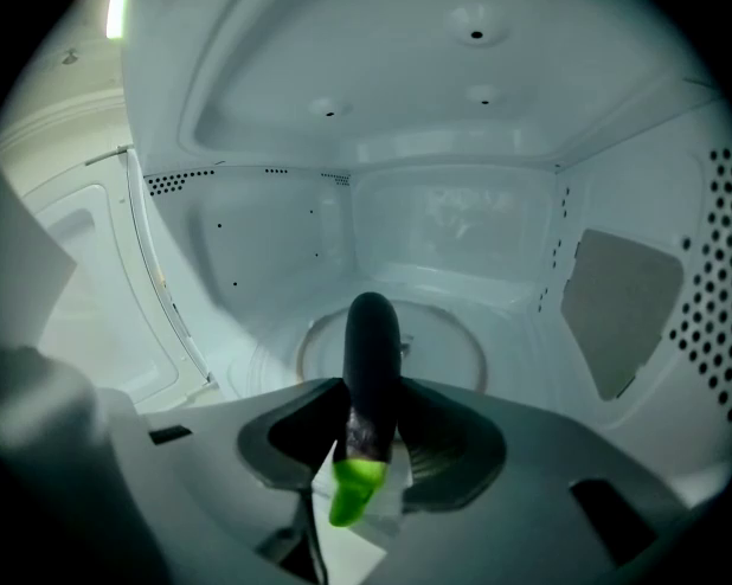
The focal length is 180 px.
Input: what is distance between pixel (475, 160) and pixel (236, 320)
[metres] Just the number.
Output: 0.326
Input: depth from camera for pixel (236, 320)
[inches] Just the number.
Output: 6.7
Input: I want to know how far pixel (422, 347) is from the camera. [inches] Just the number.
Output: 6.2
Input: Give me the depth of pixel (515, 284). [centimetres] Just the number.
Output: 19.8
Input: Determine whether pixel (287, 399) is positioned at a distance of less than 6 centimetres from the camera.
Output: No
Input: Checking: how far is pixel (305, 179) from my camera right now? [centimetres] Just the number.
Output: 20.1
